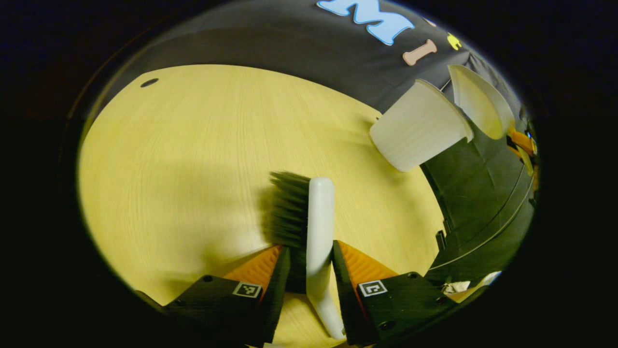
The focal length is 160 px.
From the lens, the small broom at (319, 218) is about 11.2 cm away.
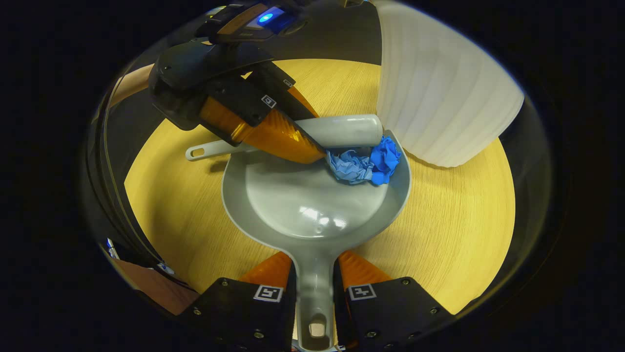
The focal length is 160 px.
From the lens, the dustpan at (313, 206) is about 16.8 cm away.
